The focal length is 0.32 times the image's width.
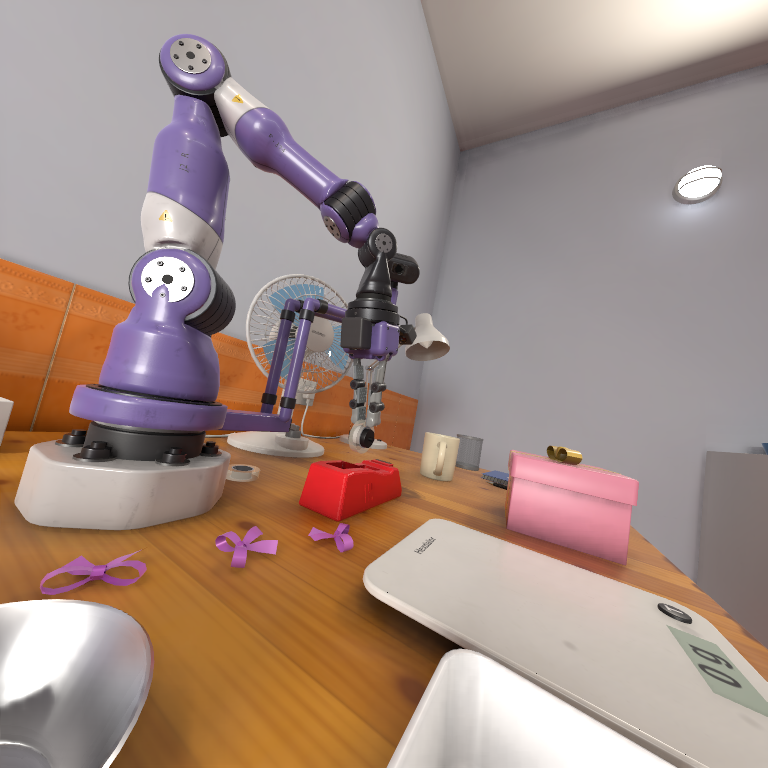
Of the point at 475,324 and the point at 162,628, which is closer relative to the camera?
the point at 162,628

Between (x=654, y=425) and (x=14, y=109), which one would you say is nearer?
(x=14, y=109)

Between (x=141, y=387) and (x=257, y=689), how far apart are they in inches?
9.22

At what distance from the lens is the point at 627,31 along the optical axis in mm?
1280

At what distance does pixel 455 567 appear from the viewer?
0.218 meters

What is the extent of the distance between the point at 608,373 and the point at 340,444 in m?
1.345

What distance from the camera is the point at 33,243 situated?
42.7cm

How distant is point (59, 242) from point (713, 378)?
207.1cm

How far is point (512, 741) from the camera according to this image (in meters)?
0.098

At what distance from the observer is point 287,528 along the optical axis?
0.269 metres

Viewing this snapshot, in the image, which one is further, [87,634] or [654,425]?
[654,425]

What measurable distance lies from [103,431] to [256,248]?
0.646 m

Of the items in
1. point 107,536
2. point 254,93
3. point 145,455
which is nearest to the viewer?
point 107,536

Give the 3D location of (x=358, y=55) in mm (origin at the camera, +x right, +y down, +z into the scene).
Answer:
(-89, -1150, 990)

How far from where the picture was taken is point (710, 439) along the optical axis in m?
1.177

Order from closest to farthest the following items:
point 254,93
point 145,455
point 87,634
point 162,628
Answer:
point 87,634, point 162,628, point 145,455, point 254,93

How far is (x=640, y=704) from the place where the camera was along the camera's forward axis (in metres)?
0.127

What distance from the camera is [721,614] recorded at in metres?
0.259

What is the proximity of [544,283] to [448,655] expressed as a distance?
1839 mm

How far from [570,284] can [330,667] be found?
185.1cm

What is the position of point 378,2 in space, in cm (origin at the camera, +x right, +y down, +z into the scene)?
(-2.0, -141.7, 105.0)

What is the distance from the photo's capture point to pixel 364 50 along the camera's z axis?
1.014 m

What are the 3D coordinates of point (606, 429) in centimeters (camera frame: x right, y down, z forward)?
(105.7, 21.6, 134.3)
